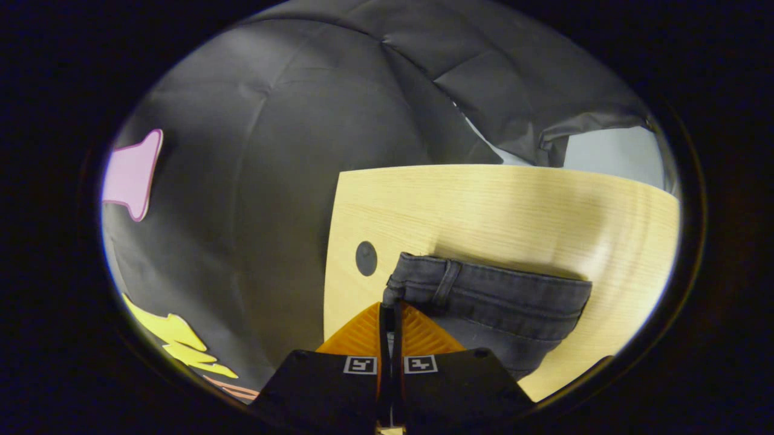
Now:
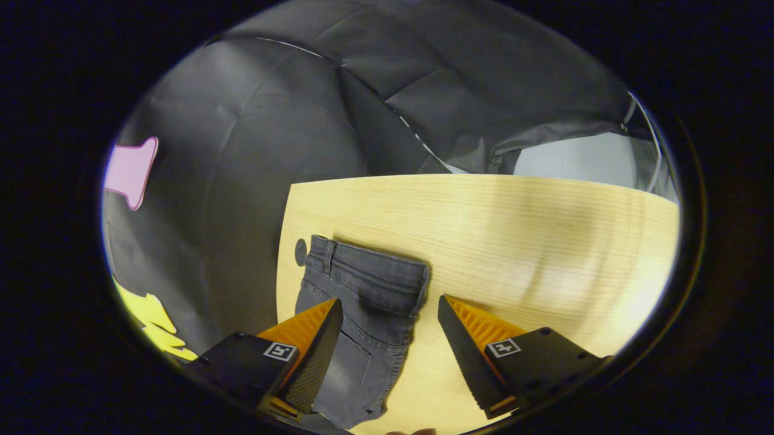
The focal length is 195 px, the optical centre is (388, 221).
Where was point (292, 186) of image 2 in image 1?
[342, 174]
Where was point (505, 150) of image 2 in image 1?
[554, 136]
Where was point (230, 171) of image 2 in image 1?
[259, 158]
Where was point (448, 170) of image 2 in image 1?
[498, 155]
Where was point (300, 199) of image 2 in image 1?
[362, 191]
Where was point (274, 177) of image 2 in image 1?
[317, 165]
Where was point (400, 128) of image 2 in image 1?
[451, 109]
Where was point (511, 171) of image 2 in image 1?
[560, 158]
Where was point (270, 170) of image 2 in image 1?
[314, 155]
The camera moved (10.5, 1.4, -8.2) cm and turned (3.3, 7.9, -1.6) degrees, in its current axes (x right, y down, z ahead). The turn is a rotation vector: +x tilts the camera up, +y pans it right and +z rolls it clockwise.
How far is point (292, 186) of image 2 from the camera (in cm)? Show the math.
Match in image 1: (342, 174)
Lens distortion: too large to triangulate
Estimated depth ≈ 44.0 cm
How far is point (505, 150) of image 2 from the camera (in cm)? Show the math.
Match in image 1: (554, 136)
Lens distortion: too large to triangulate
Estimated depth ≈ 78.2 cm
